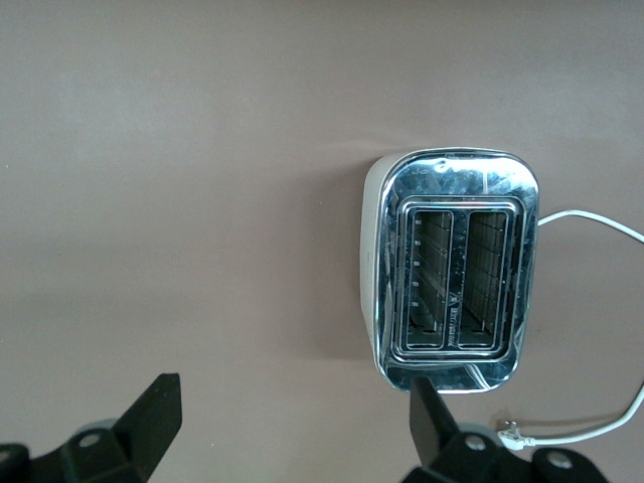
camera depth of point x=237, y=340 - 22.8 in
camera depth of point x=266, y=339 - 22.8 in
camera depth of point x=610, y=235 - 21.5 in
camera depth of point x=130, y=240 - 21.5 in
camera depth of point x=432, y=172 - 13.9 in
